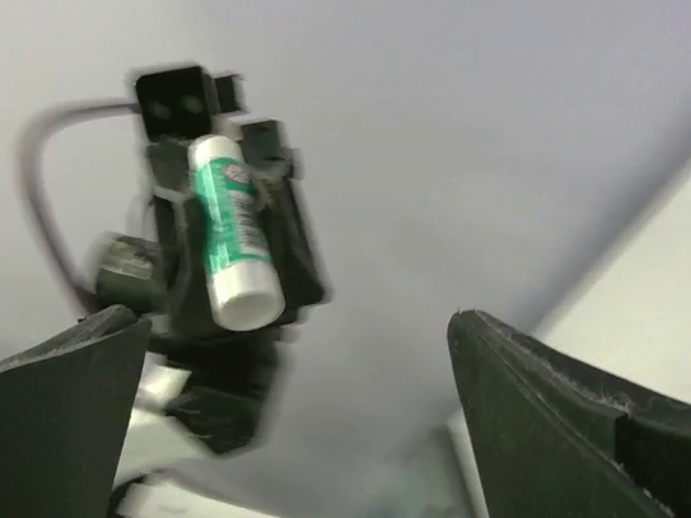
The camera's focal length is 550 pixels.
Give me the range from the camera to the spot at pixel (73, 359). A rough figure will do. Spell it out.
One hundred one millimetres.
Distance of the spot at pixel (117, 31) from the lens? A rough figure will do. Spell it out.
Six hundred twenty millimetres.
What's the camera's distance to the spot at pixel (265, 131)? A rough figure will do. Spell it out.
Two hundred seventy-two millimetres.
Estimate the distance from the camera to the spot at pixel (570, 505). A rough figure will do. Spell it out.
Eighty-seven millimetres.
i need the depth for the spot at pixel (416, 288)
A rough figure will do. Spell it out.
Seven hundred thirty millimetres.
